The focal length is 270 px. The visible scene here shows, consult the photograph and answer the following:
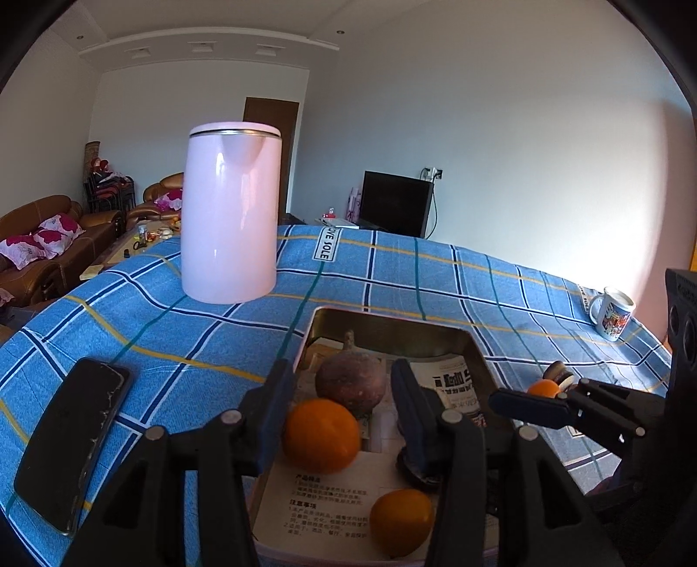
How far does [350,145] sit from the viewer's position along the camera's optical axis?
2540mm

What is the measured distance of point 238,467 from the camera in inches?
2.37

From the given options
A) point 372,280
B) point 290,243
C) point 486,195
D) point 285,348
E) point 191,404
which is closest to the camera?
point 191,404

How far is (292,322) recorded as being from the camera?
0.287m

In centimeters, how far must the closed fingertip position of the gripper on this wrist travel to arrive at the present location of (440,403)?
5.8

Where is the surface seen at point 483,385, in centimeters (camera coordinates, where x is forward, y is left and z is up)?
(18.4, -11.4, -7.0)

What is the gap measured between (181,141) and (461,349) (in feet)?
14.162

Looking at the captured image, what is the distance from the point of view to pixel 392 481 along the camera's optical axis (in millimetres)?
138

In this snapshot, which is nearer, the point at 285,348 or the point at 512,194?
the point at 285,348

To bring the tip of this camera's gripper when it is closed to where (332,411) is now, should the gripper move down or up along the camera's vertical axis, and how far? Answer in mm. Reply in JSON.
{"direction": "down", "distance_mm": 25}

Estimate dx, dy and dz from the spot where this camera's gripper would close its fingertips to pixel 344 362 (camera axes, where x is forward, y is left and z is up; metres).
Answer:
(0.044, -0.003, -0.008)

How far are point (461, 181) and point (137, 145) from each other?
4.143 meters

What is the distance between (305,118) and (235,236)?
13.993ft

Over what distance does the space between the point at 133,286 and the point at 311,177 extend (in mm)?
3660

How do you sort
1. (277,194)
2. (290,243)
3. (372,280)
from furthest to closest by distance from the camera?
1. (290,243)
2. (372,280)
3. (277,194)

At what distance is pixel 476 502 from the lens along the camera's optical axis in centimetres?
4.2

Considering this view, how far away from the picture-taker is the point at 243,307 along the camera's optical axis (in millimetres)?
303

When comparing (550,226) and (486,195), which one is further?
(486,195)

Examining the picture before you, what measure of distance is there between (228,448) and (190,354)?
183 millimetres

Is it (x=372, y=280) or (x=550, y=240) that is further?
(x=550, y=240)

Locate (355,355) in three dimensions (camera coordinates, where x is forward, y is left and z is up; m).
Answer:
(0.181, -0.010, -0.039)

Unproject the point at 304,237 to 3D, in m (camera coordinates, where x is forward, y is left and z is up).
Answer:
(0.454, 0.064, 0.105)

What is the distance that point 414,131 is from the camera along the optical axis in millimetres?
1715

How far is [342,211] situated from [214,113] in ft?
8.615

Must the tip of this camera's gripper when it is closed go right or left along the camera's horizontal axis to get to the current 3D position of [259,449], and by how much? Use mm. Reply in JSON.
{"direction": "left", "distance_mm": 24}

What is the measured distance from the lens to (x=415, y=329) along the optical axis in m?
0.241

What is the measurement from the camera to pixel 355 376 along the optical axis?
16.8 cm
